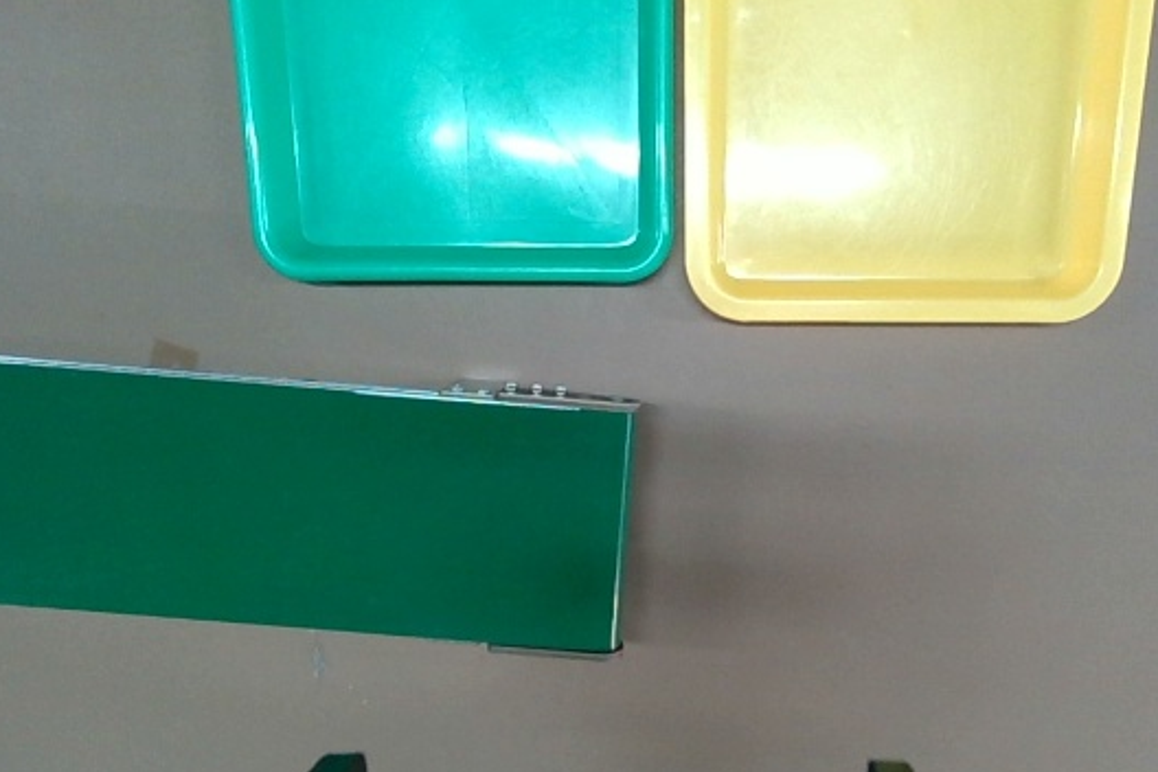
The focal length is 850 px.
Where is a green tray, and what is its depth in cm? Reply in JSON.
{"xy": [459, 106], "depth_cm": 51.1}
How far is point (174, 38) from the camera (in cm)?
50.4
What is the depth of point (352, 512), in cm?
49.6
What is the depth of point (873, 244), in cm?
52.9
